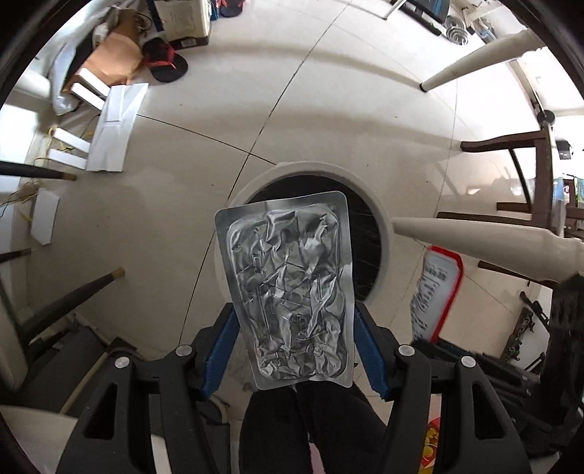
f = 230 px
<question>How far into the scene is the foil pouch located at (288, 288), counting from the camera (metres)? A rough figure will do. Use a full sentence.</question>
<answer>The foil pouch located at (288, 288) sits 0.10 metres from the camera.</answer>
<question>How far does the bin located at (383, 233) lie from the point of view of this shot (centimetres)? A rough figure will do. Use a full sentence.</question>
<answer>Looking through the camera, the bin located at (383, 233) is about 31 centimetres away.</answer>
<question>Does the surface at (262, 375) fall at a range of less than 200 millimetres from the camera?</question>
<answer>Yes</answer>
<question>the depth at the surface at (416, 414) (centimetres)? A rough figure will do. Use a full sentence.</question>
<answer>The camera is separated from the surface at (416, 414) by 4 centimetres.</answer>
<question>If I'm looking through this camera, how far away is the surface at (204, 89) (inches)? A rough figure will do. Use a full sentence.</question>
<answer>Seen from the camera, the surface at (204, 89) lies at a depth of 17 inches.</answer>
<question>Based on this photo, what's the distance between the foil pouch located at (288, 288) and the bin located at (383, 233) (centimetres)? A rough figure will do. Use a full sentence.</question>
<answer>The distance separating the foil pouch located at (288, 288) and the bin located at (383, 233) is roughly 25 centimetres.</answer>
